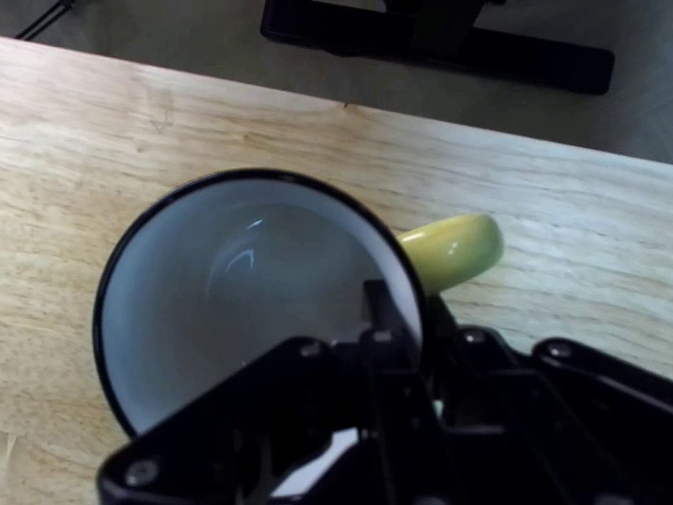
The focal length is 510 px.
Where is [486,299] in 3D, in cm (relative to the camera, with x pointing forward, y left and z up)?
(24.1, -6.9, -2.2)

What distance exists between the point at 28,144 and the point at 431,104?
0.84 m

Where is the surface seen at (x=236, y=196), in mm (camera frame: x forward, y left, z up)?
(166, 33, 18)

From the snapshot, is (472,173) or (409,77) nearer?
(472,173)

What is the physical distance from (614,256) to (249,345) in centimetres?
16.9

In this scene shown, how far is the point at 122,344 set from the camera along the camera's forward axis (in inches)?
6.15

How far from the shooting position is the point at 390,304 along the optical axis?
15.0cm

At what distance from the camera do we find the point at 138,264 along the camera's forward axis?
0.16 metres

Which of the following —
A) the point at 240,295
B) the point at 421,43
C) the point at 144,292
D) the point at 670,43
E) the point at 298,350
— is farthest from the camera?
the point at 670,43

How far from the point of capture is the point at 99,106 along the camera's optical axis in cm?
24.4

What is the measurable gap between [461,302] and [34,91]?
229 millimetres

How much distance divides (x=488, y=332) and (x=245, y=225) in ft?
0.30

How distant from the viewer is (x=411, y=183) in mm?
241

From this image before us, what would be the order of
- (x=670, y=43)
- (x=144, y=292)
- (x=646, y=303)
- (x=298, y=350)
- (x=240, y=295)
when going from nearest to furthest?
(x=298, y=350) → (x=144, y=292) → (x=240, y=295) → (x=646, y=303) → (x=670, y=43)

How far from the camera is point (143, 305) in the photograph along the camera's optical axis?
6.44 inches

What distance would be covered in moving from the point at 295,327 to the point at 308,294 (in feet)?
0.05

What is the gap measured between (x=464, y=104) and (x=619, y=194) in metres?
0.79

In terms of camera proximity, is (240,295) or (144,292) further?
(240,295)

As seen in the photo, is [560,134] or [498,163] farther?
[560,134]

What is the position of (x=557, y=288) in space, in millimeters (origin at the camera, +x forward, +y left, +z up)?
(240, -100, -16)

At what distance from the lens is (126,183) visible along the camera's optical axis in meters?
0.24

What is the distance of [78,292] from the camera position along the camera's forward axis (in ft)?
0.80

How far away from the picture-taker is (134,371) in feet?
0.52
